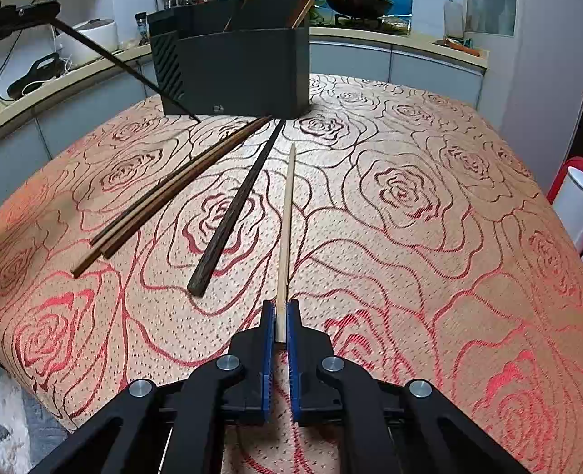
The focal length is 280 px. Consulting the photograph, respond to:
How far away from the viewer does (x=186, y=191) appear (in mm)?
210

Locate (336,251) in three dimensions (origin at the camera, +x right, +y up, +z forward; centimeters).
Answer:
(2.7, -0.9, 16.4)

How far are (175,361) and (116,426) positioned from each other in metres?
0.064

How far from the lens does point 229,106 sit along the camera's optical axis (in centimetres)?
32.9

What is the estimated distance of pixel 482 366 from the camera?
4.17 inches

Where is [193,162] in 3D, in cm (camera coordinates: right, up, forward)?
(-8.7, 6.7, 23.4)

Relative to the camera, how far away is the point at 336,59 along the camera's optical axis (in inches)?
37.56

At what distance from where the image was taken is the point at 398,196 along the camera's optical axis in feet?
0.672

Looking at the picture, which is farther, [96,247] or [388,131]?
[388,131]

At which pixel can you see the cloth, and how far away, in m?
(419, 215), 0.188 m

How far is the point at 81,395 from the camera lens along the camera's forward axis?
0.298 ft

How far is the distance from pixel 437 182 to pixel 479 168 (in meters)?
0.085

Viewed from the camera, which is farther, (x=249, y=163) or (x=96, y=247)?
(x=249, y=163)

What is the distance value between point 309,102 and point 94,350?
37.0 centimetres

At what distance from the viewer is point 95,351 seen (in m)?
0.110

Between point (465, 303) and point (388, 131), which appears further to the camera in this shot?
point (388, 131)

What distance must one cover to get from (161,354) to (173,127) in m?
0.298

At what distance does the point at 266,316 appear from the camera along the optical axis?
0.360ft

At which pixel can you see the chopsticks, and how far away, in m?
(165, 197), 0.198 m
